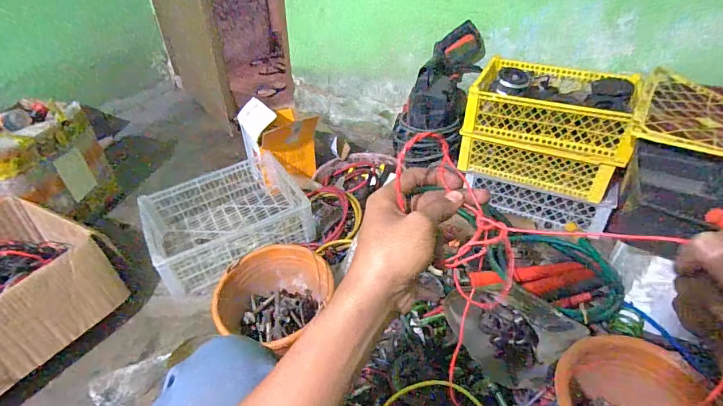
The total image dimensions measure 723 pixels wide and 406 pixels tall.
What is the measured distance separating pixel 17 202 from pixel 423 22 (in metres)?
1.31

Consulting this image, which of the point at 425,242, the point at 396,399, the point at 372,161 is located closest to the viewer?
the point at 425,242

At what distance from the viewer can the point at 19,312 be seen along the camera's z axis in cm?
78.5

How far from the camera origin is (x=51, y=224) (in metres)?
1.00

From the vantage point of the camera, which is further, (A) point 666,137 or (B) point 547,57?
(B) point 547,57

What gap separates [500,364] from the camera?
785 mm

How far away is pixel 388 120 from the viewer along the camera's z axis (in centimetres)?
158.2

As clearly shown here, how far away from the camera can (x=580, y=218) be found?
110.9 centimetres

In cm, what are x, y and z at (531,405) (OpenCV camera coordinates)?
(32.2, 38.4, 74.0)

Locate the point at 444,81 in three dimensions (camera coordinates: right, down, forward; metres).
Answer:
(0.271, -0.394, 1.267)

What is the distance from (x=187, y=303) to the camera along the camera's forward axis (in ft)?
3.28

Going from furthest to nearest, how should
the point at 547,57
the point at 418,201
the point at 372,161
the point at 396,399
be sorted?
the point at 372,161, the point at 547,57, the point at 396,399, the point at 418,201

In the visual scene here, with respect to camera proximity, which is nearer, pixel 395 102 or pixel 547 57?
pixel 547 57

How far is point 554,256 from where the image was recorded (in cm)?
105.3

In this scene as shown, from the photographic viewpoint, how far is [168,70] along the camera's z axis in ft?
5.56

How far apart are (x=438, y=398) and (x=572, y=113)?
745 mm

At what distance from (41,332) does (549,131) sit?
49.61 inches

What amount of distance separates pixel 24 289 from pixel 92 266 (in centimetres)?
12.1

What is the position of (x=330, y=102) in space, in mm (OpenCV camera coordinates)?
(-132, -424, 1645)

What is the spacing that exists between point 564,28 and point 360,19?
70.1cm

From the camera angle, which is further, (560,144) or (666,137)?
(560,144)

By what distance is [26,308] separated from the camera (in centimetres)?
79.5

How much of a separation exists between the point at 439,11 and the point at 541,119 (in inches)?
22.02
